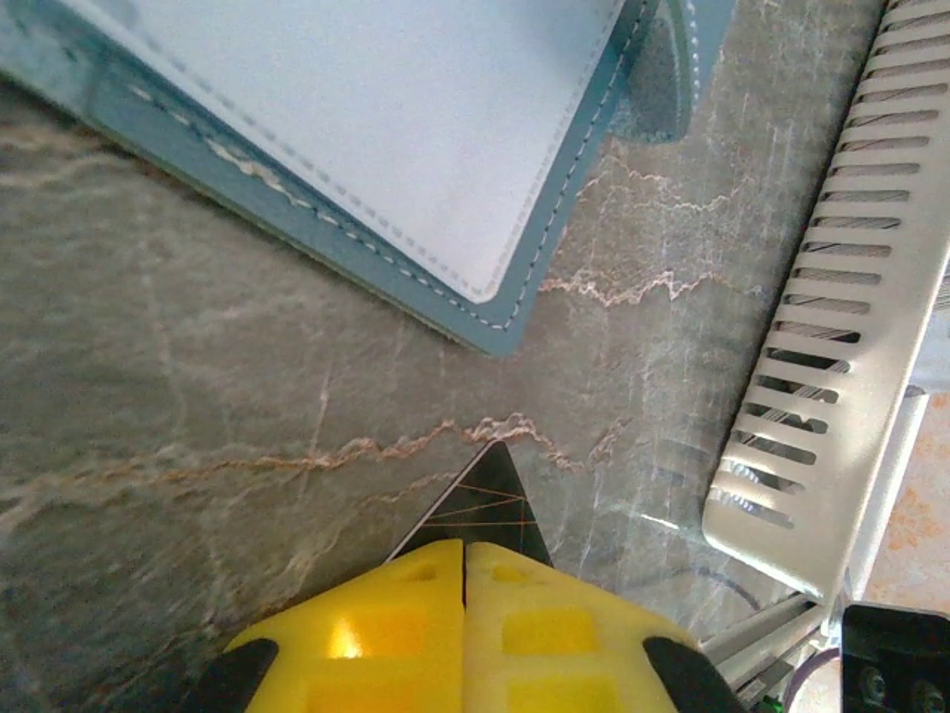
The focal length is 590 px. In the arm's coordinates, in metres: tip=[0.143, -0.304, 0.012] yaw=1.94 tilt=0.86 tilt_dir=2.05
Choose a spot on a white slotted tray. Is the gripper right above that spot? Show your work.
White slotted tray: at (799, 464)
Going straight down, the gripper lands at: (458, 564)
Offset right in the picture ≈ 0.115 m
Offset up in the picture ≈ -0.025 m (measured in the arm's xy plane; from this camera angle, the point appears above the landing spot)
Picture right, in the arm's axes = (cos(yaw), sin(yaw)) = (cos(1.94), sin(1.94)) = (-0.361, 0.933)
Picture up, in the arm's axes = (-sin(yaw), cos(yaw)) = (-0.933, -0.361)
Move = offset right × picture right + offset up × picture up = 0.115 × (-0.361, 0.933) + (-0.025) × (-0.933, -0.361) = (-0.018, 0.116) m
Goal = tip + move = (0.143, -0.304) + (-0.018, 0.116) = (0.125, -0.188) m
Length of the move = √((-0.018)² + 0.116²) = 0.117 m
Lined up (within 0.02 m)? 0.117 ≥ 0.02, so no
